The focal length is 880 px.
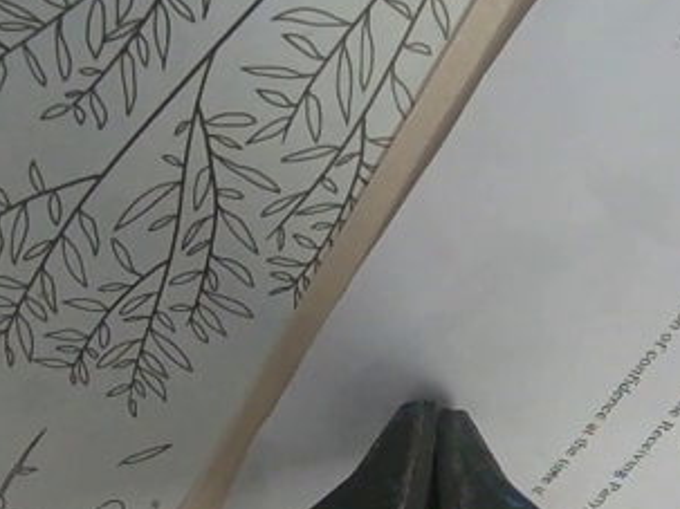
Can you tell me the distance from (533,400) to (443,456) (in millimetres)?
40

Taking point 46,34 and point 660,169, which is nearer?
point 46,34

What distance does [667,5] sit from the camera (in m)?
0.118

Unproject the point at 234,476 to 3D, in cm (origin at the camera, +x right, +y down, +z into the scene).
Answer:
(-1.8, 3.7, 14.9)

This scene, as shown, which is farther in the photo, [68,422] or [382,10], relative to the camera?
[68,422]

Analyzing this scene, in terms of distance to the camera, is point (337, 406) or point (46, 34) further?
point (337, 406)

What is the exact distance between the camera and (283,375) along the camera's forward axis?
14.0cm

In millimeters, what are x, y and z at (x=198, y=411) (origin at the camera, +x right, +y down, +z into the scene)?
(-22, 25, 141)

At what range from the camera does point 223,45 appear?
11.3 cm

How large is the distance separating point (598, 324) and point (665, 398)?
2.5 cm

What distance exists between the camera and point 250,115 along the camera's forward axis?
118 mm

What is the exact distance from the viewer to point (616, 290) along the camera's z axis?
0.463ft

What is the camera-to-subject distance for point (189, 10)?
0.362 feet

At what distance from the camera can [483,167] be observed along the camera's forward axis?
126 mm

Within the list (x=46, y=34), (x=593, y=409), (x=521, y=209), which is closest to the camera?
(x=46, y=34)

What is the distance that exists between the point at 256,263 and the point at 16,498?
2.25 inches

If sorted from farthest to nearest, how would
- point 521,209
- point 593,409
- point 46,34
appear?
1. point 593,409
2. point 521,209
3. point 46,34

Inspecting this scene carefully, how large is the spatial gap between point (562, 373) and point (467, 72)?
0.189 feet

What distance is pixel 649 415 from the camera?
6.19 inches

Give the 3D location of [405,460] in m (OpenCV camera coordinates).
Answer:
(0.008, 0.027, 0.112)

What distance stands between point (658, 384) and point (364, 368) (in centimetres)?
5.6

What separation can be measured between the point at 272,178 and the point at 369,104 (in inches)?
0.65

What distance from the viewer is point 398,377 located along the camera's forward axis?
14.3 centimetres
